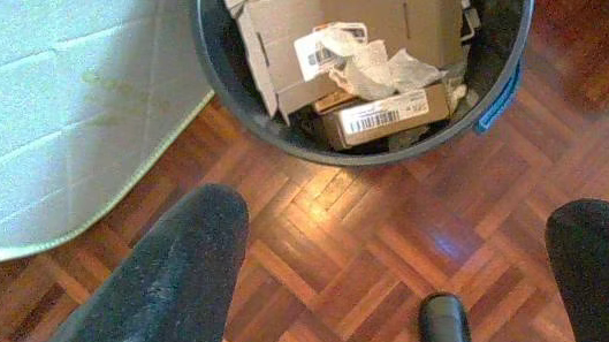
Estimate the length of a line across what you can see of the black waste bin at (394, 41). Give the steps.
Physical span: about 29.8 cm
Opposite edges: (196, 41), (525, 41)
Span in the image = 525 - 196 = 329 px
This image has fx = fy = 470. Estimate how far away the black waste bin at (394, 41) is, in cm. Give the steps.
Depth = focal length * physical span / span in the image = 470 * 29.8 / 329 = 42.6 cm
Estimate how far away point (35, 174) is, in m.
0.518
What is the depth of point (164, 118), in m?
0.630
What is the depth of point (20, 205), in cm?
53.6
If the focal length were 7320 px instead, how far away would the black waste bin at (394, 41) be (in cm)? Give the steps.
Depth = focal length * physical span / span in the image = 7320 * 29.8 / 329 = 663.0 cm
